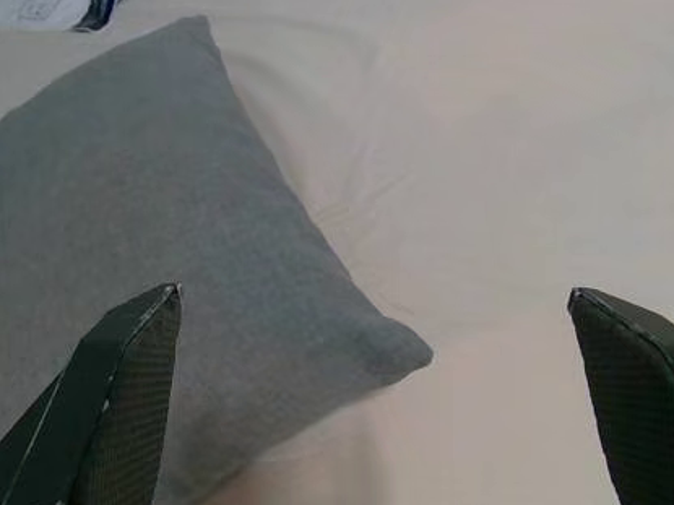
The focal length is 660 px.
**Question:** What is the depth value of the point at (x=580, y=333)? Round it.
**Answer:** 11 centimetres.

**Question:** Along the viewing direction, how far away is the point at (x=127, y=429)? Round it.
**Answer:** 8 centimetres.

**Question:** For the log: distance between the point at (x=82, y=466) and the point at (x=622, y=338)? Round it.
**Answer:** 7 centimetres.

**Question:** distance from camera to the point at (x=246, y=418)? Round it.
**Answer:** 30 centimetres.

